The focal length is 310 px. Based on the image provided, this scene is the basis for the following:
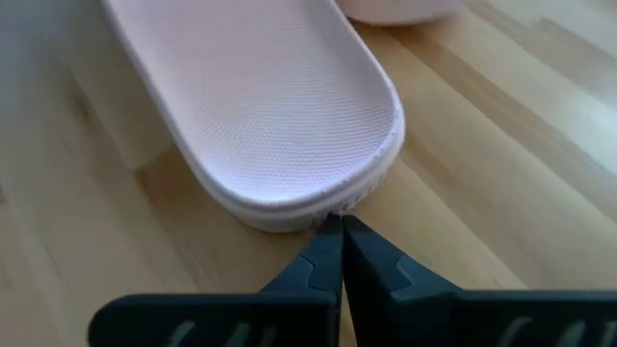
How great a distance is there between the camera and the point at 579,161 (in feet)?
0.413

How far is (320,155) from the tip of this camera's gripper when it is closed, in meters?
0.027

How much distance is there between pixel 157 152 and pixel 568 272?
16.1 centimetres

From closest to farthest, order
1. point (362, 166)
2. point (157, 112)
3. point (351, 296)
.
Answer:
point (351, 296) < point (362, 166) < point (157, 112)

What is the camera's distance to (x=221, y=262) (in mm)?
111

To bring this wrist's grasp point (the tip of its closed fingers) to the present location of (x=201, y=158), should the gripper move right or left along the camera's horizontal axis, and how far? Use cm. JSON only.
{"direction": "left", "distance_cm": 5.0}

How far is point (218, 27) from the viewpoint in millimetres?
137

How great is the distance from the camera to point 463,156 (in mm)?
128

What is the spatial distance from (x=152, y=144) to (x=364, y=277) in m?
0.106

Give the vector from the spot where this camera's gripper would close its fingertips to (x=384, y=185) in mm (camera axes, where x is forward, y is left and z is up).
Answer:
(14, -17, 14)

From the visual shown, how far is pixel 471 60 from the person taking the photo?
149 millimetres

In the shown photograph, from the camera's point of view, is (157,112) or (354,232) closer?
(354,232)

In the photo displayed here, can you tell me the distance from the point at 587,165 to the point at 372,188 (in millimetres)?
90

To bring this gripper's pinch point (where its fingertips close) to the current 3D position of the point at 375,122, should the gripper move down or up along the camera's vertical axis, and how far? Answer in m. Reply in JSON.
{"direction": "up", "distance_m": 0.038}

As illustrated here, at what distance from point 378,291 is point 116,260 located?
9.7 cm

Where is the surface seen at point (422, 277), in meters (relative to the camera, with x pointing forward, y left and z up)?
(0.064, -0.022, -0.021)

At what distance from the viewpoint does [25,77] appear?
14.8 cm

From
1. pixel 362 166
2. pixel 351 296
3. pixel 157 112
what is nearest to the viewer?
pixel 351 296

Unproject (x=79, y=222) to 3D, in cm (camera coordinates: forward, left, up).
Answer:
(11.8, 8.9, -1.8)

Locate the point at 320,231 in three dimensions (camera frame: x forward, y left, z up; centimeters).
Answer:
(8.9, -0.2, -1.6)

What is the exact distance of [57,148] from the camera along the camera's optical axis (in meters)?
0.131

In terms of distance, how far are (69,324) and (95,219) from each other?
36 mm

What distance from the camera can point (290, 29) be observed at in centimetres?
13.6

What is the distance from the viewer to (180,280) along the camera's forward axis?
109mm

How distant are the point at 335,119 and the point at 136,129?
0.283 ft

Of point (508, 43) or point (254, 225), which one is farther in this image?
point (508, 43)

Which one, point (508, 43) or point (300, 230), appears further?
point (508, 43)
